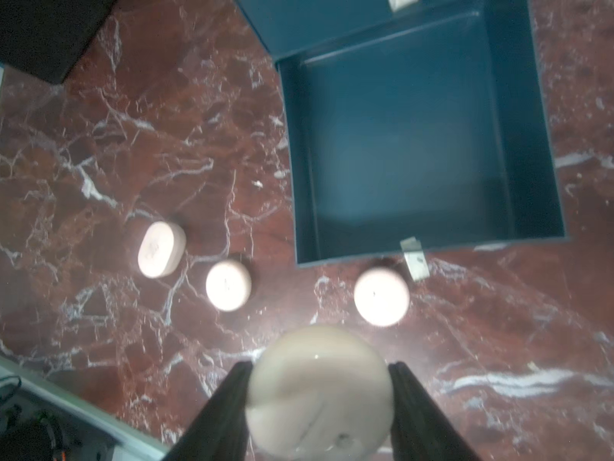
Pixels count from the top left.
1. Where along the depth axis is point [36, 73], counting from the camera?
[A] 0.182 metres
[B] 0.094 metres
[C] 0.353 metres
C
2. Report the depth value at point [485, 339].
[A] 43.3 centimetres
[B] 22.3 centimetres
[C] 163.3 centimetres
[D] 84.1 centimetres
B
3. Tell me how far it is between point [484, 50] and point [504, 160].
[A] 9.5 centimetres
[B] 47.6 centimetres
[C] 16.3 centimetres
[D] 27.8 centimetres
A
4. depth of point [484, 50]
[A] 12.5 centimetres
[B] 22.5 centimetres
B
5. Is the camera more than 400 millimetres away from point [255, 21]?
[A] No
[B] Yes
A
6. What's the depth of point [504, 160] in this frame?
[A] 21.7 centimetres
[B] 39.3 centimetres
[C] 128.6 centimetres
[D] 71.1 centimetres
A
